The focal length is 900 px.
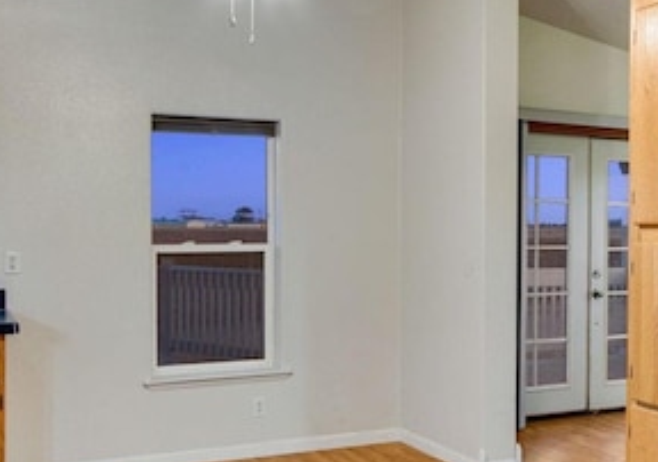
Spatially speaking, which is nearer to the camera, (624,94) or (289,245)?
(289,245)

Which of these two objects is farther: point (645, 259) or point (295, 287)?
point (295, 287)

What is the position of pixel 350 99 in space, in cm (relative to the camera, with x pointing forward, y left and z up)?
(562, -14, 80)

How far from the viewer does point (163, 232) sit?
5218 millimetres

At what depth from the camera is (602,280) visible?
6.50m

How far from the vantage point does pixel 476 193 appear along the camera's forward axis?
485 centimetres

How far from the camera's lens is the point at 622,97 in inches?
255

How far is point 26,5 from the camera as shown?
484 cm

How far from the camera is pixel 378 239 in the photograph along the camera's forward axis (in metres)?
5.66

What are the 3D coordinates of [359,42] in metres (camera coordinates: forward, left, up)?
(5.65, -0.20, 1.15)

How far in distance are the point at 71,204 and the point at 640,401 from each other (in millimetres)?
3271

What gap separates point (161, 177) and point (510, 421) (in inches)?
94.5

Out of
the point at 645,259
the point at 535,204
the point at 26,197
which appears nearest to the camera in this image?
the point at 645,259

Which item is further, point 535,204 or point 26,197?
point 535,204

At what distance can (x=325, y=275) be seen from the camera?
553cm

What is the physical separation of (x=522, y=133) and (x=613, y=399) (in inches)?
84.1

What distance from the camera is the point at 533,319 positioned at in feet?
20.5

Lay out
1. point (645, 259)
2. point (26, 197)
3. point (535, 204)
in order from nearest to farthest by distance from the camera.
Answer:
point (645, 259)
point (26, 197)
point (535, 204)

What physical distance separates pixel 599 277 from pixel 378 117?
213cm

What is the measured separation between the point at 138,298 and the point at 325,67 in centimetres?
179

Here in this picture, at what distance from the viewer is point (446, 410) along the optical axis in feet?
16.8

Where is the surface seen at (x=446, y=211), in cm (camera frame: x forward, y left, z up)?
(515, -68, 11)

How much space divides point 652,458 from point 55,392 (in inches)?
129
